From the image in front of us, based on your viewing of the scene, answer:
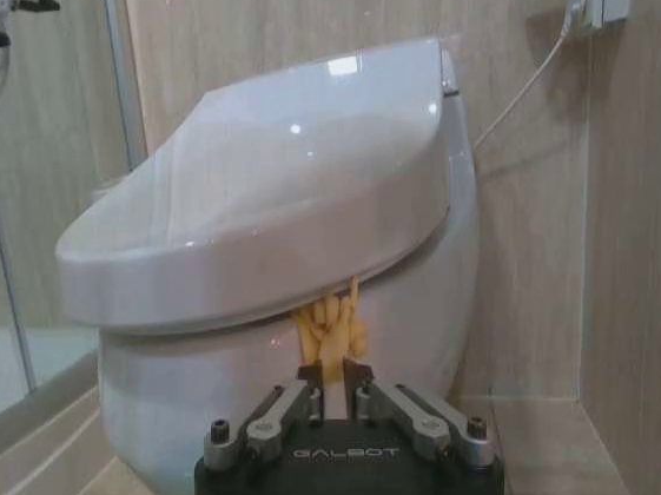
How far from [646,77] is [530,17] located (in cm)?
30.9

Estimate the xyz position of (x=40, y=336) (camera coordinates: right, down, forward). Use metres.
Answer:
(-0.595, 0.137, 0.760)

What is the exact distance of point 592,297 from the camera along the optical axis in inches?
27.69

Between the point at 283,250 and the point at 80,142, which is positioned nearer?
the point at 283,250

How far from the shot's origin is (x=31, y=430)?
27.38 inches

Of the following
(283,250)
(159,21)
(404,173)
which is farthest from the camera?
(159,21)

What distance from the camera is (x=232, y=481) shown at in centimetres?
11.6

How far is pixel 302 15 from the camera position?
0.877 meters

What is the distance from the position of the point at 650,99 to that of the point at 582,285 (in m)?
0.340

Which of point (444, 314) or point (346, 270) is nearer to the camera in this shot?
point (346, 270)

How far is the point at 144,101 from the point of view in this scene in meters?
1.009

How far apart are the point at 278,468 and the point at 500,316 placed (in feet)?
2.637

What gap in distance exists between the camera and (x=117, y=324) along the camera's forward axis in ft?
0.733

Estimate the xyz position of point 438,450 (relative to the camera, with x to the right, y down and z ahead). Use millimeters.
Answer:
(36, 50, 125)

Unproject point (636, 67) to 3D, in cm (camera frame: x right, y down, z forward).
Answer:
(42.8, -18.8, 54.8)

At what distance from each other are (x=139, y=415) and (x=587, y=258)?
0.799 metres

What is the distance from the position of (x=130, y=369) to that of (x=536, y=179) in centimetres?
78.9

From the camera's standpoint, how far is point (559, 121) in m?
0.766

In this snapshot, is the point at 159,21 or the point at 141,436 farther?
the point at 159,21

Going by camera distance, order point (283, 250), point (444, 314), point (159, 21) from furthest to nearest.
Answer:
point (159, 21) > point (444, 314) > point (283, 250)

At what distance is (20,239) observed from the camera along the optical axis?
73.8cm

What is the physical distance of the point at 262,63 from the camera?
2.995ft

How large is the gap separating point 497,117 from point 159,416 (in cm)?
78.4
